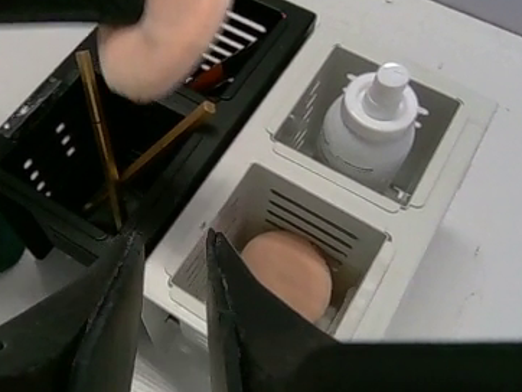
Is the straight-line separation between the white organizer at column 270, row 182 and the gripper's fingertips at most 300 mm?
Yep
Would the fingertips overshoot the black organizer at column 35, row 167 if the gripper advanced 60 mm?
Nope
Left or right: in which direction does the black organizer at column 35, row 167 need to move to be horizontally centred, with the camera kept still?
right
